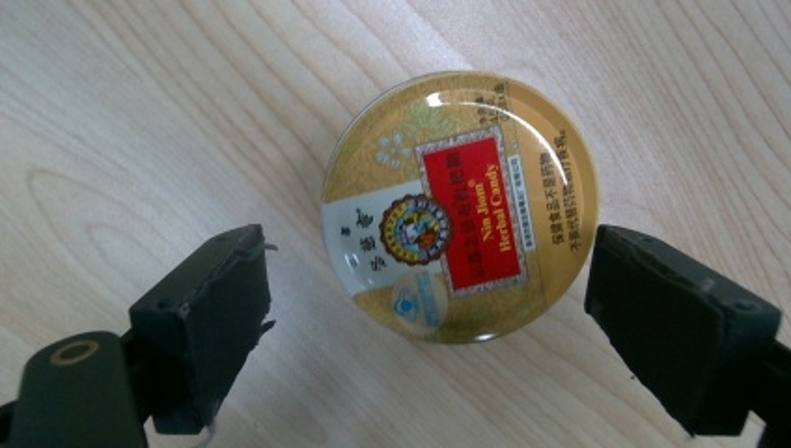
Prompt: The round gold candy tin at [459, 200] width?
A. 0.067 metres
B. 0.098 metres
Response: A

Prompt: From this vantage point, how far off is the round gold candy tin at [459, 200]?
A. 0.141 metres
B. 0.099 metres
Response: B

